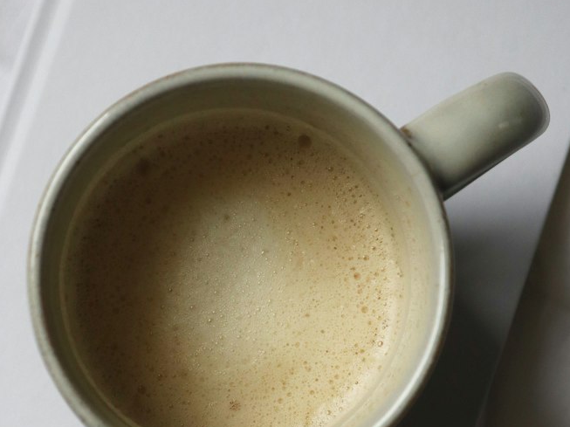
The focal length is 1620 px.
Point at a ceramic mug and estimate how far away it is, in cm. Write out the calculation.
Pixel: (393, 175)
Opposite edges: (58, 387), (539, 92)
Span in pixels = sqrt((539 - 58)^2 + (387 - 92)^2) = 564 px
Physical span: about 12.0 cm
Distance from the camera = focal length * physical span / span in pixels = 1620 * 12.0 / 564 = 34.5 cm
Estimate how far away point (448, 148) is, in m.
0.339
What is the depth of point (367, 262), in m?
0.381
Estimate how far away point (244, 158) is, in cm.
38.3
